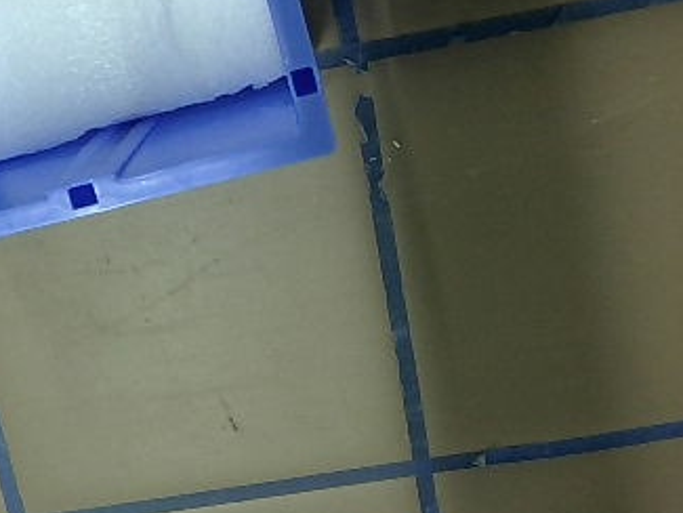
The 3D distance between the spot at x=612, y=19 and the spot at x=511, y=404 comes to 21 centimeters.
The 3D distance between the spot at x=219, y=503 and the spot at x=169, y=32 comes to 28 centimeters.
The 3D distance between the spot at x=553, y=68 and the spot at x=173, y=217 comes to 21 centimeters.
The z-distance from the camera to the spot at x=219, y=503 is 57 centimeters.
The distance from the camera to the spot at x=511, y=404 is 56 centimeters.
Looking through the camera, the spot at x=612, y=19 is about 50 centimeters away.
